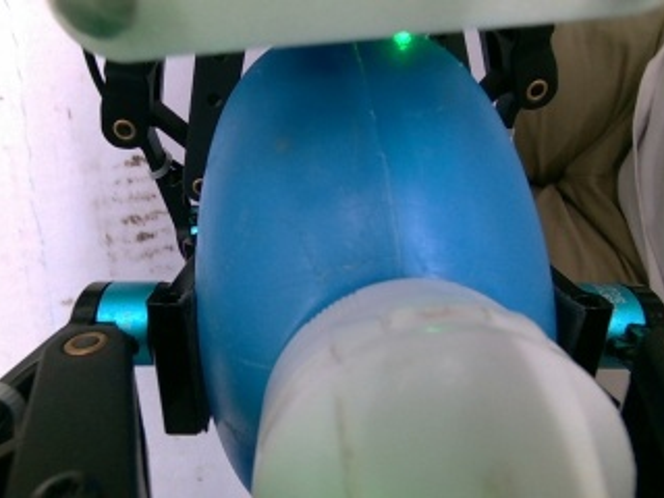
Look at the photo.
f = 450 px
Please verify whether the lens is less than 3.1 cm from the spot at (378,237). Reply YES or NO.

NO

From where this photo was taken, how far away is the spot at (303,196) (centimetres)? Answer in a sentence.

Seen from the camera, the spot at (303,196) lies at a depth of 8.0 cm.

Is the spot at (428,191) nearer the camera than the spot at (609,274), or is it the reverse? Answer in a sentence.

Between the spot at (428,191) and the spot at (609,274), the one closer to the camera is the spot at (428,191).

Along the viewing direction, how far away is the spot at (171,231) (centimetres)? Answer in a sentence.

The spot at (171,231) lies at roughly 27.3 cm from the camera.

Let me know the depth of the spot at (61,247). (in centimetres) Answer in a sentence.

The estimated depth of the spot at (61,247) from the camera is 26.4 cm.

